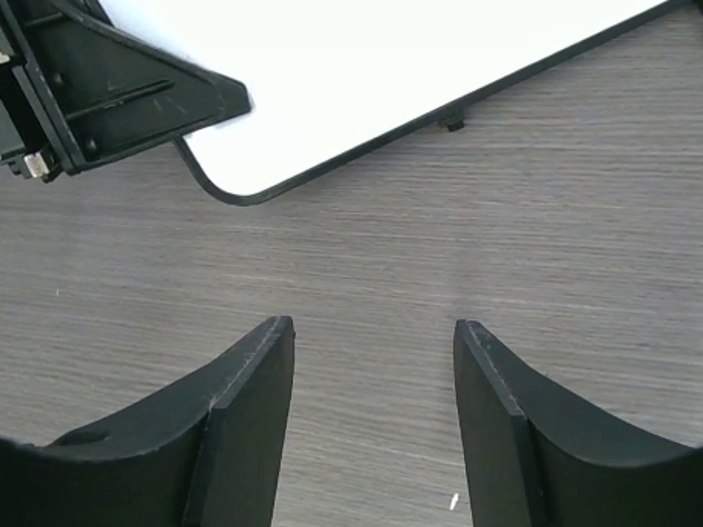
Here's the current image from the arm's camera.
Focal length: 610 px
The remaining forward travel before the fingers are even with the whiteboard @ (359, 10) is 7.6 in.
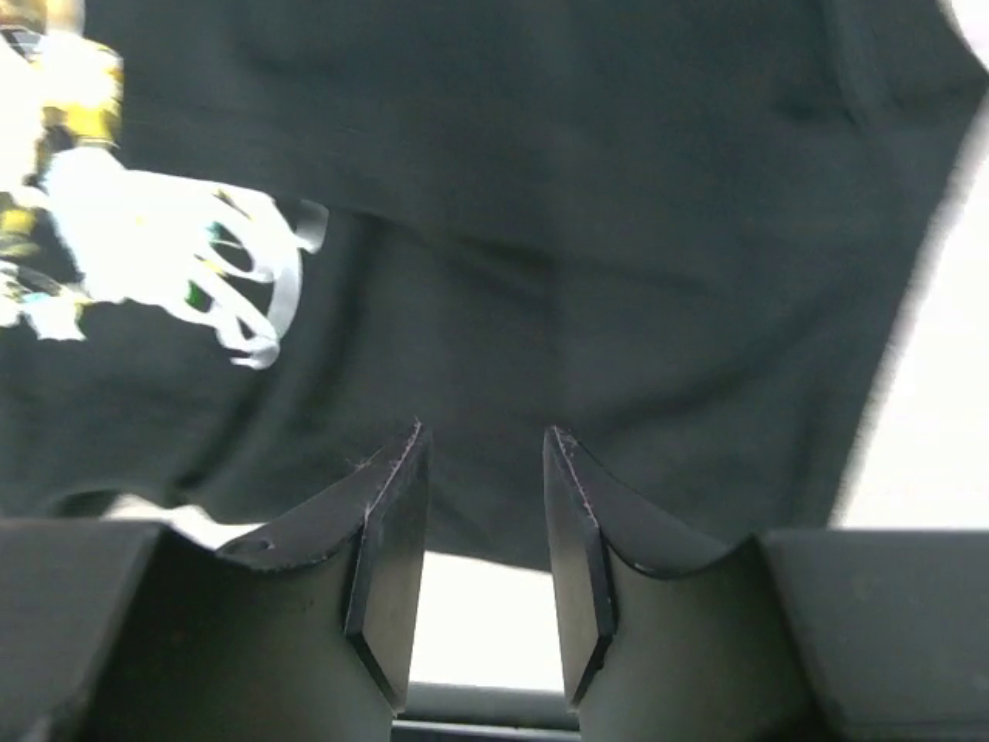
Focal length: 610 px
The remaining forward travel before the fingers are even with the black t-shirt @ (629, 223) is 2.8 in.
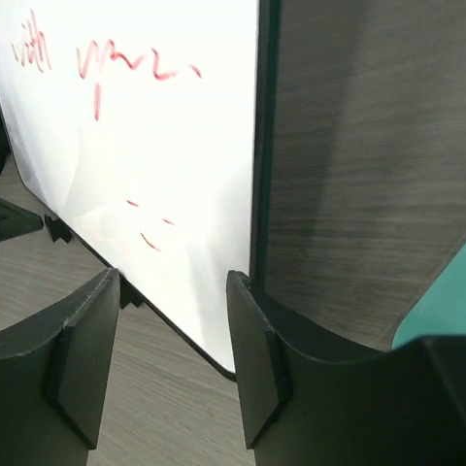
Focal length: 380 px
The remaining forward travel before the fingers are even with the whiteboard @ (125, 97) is 4.0 in.
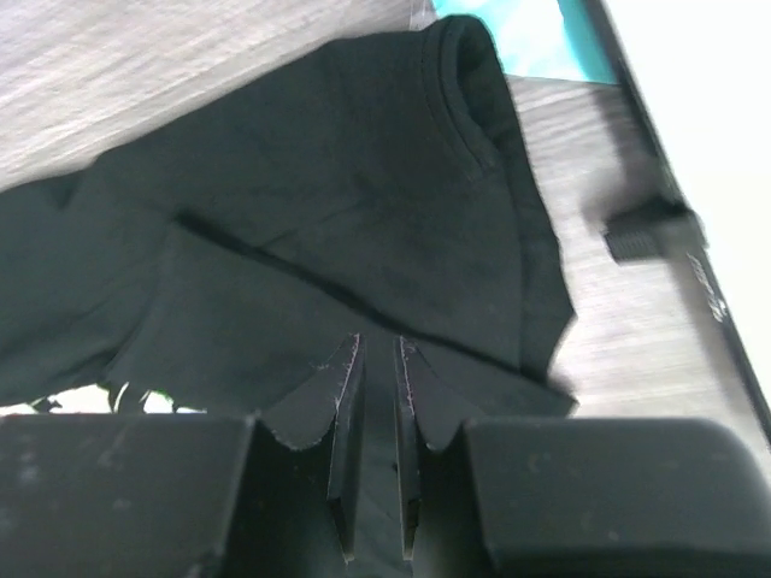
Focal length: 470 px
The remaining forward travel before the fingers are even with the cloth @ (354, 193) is 2.6 in.
